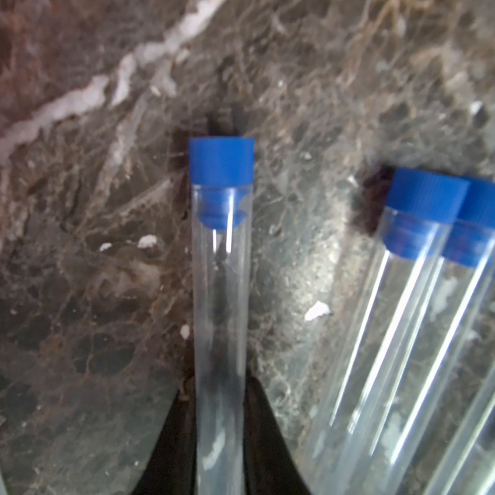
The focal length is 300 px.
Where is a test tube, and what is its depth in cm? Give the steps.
Location: (219, 323)
Edge pixels: (194, 316), (247, 316)
Apparent size = 247 - 194 = 53 px
Actual size ~ 1.6 cm
Depth = focal length * actual size / apparent size = 300 * 1.6 / 53 = 9.1 cm
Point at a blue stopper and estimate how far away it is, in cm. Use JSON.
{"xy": [494, 206], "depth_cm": 6.9}
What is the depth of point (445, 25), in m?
0.073
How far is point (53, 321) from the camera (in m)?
0.090
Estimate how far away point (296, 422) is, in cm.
10.0
